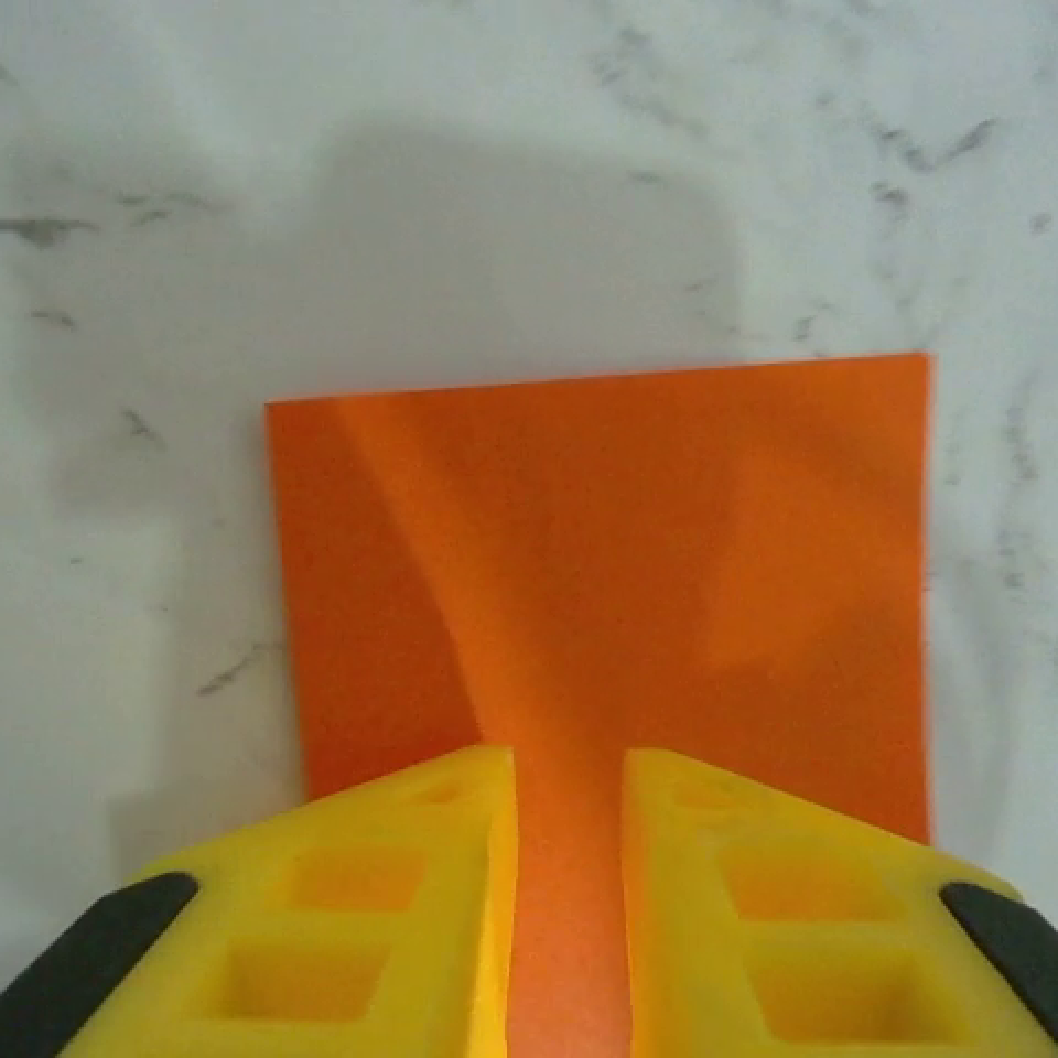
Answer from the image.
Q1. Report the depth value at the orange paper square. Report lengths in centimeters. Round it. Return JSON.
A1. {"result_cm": 11}

